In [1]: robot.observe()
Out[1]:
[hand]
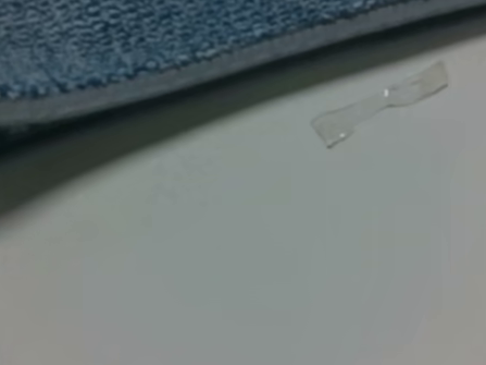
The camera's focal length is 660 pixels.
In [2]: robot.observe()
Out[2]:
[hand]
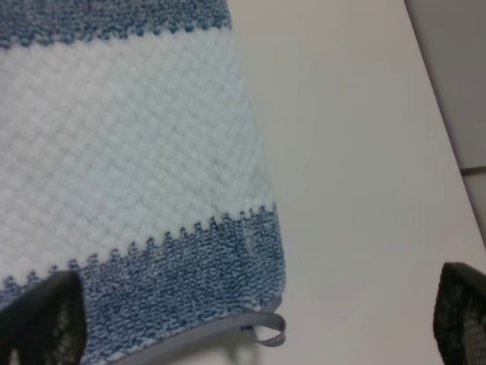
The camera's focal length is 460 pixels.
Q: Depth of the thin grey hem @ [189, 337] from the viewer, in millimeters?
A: By my estimate, the thin grey hem @ [189, 337] is 216 millimeters from the camera.
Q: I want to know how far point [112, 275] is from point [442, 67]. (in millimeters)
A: The real-world distance between point [112, 275] and point [442, 67] is approximately 296 millimeters.
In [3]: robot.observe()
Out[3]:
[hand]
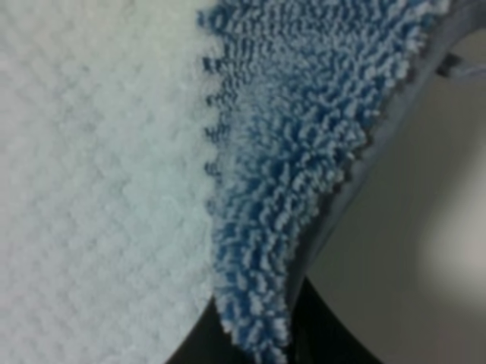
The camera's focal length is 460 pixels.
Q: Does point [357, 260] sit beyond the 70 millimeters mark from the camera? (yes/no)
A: yes
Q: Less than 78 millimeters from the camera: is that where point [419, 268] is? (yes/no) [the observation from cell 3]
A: no
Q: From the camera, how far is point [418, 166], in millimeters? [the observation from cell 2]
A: In camera coordinates, point [418, 166] has a depth of 353 millimeters.
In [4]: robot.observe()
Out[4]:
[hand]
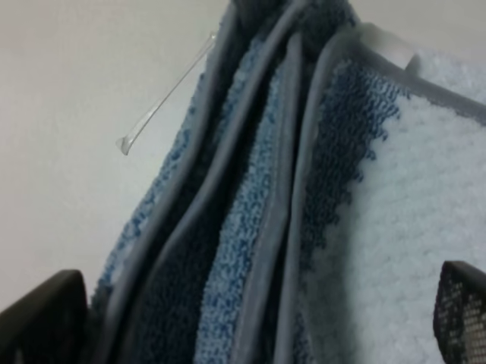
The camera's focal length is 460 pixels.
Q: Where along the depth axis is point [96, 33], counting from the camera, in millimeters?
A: The depth of point [96, 33] is 272 millimeters.
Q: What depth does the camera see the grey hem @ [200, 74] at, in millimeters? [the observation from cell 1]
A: The distance between the lens and the grey hem @ [200, 74] is 184 millimeters.
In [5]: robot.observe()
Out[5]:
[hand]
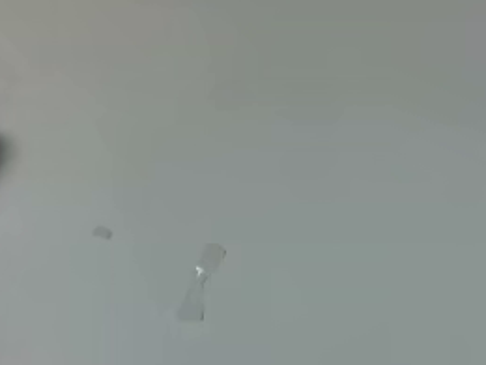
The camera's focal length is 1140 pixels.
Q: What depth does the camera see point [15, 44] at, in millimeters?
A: Point [15, 44] is at a depth of 597 millimeters.
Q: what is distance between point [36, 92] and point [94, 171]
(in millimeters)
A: distance from point [36, 92] to point [94, 171] is roughly 64 millimeters
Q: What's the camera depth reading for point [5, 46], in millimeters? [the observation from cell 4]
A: The depth of point [5, 46] is 284 millimeters.
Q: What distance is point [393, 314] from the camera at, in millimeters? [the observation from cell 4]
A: The distance between the lens and point [393, 314] is 143 millimeters.
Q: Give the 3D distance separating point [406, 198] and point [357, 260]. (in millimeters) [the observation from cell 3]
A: Point [406, 198] and point [357, 260] are 26 millimeters apart.
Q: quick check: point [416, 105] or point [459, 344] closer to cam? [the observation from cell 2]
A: Of point [416, 105] and point [459, 344], the one in front from the camera's view is point [459, 344].
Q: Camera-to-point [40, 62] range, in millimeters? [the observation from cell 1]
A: Relative to the camera, point [40, 62] sits at a depth of 175 millimeters.
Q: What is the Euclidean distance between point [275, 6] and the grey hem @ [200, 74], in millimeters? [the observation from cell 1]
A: The distance from point [275, 6] to the grey hem @ [200, 74] is 29 millimeters.
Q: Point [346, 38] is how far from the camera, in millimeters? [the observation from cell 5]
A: Along the camera's viewing axis, point [346, 38] is 610 millimeters out.
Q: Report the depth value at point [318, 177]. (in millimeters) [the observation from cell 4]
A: The z-distance from the camera to point [318, 177] is 155 millimeters.
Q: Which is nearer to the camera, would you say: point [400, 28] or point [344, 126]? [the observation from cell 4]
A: In the depth comparison of point [400, 28] and point [344, 126], the closer one is point [344, 126].
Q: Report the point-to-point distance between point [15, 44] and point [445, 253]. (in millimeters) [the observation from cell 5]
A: As the crow flies, point [15, 44] to point [445, 253] is 249 millimeters.
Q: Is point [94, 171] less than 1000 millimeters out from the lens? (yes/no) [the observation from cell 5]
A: yes
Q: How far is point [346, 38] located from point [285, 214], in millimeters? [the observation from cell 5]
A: Taking depth into account, point [346, 38] and point [285, 214] are 136 millimeters apart.
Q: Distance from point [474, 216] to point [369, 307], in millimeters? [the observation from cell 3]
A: The estimated distance from point [474, 216] to point [369, 307] is 45 millimeters.
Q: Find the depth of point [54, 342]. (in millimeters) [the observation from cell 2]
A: From where the picture was taken, point [54, 342] is about 96 millimeters away.
